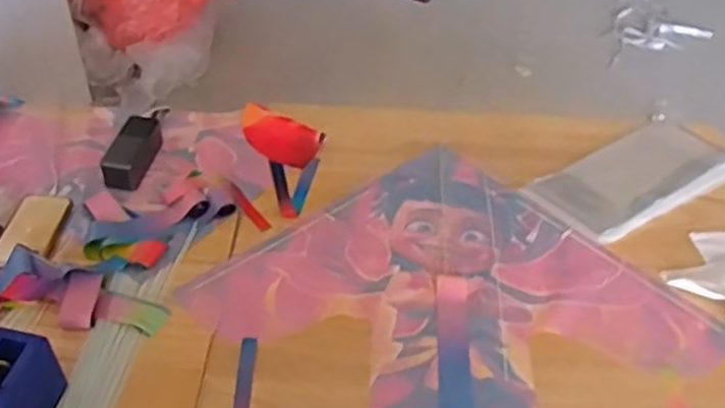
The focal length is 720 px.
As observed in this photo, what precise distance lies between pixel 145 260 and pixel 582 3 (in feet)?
6.862

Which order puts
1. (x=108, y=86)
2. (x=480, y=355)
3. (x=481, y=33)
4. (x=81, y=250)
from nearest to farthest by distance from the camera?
(x=480, y=355) < (x=81, y=250) < (x=108, y=86) < (x=481, y=33)

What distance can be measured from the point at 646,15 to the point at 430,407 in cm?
211.4

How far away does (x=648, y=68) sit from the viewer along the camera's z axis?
236.5 centimetres

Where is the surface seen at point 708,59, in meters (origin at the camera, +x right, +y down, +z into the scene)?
(1.083, -0.451, 2.425)

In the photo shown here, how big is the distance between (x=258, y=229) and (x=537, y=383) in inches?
17.01

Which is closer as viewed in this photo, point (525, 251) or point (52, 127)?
point (525, 251)

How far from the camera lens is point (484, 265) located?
1.013 m

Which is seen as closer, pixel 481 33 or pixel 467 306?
pixel 467 306

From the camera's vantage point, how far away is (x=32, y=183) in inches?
42.28

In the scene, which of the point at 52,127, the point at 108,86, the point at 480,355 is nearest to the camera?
the point at 480,355

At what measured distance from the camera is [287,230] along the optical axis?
1.042m

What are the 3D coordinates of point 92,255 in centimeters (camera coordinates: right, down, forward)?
(-37.5, 7.2, 97.4)

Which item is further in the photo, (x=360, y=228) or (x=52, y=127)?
(x=52, y=127)

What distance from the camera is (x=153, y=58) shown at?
2.170 m

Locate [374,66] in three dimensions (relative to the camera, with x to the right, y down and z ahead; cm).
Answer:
(3.3, -44.0, 237.7)

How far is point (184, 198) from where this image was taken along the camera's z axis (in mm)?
1051

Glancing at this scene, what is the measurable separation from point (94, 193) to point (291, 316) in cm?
38.1

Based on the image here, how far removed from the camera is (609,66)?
7.775 ft

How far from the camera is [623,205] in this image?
3.615ft

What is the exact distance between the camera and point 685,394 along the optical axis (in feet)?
2.870

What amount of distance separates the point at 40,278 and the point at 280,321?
313 millimetres

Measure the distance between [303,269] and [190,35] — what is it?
1.469 metres
